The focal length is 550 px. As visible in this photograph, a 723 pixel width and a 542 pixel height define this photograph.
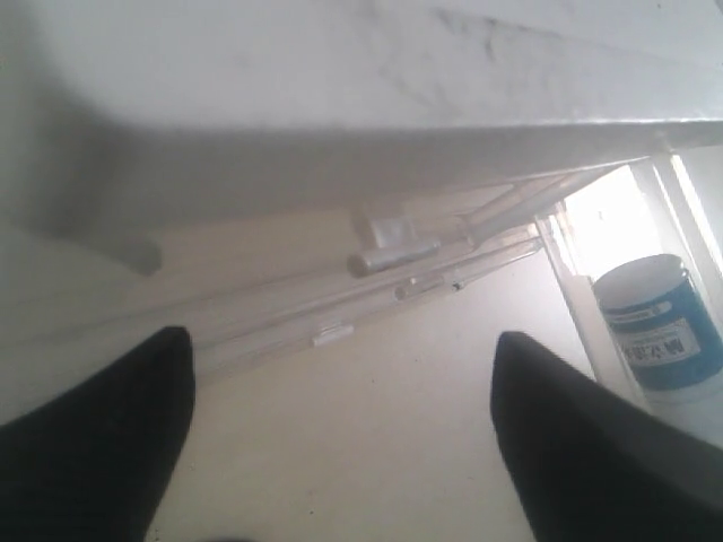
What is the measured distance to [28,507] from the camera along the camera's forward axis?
0.058 m

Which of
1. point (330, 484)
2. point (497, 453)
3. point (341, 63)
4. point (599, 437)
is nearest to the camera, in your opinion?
point (341, 63)

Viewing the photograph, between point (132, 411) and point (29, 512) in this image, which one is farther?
point (132, 411)

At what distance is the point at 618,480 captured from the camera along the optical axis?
0.073m

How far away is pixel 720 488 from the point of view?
62 mm

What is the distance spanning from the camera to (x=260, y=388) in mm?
302

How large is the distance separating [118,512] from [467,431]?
320mm

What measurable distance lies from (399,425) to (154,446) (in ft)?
0.867

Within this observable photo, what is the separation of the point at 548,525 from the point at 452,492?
0.886ft

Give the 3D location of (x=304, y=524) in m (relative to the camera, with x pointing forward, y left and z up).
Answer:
(0.284, 0.028, -0.141)

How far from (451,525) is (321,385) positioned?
0.114 metres

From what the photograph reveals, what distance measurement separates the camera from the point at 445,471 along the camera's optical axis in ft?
1.141

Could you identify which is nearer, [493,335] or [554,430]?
[554,430]

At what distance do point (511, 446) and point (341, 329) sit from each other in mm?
233

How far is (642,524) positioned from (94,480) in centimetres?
7.0

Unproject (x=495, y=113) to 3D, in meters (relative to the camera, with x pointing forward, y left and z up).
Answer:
(0.063, -0.015, 0.015)

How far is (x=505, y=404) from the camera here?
114mm

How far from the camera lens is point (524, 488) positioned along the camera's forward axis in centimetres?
10.5

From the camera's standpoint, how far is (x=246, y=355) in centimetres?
30.4

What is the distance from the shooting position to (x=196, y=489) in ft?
0.859

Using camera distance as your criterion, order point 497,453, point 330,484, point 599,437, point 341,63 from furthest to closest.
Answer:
point 497,453, point 330,484, point 599,437, point 341,63

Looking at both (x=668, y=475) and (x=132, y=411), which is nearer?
(x=668, y=475)

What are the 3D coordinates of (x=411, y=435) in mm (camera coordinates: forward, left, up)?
(345, -32, -117)
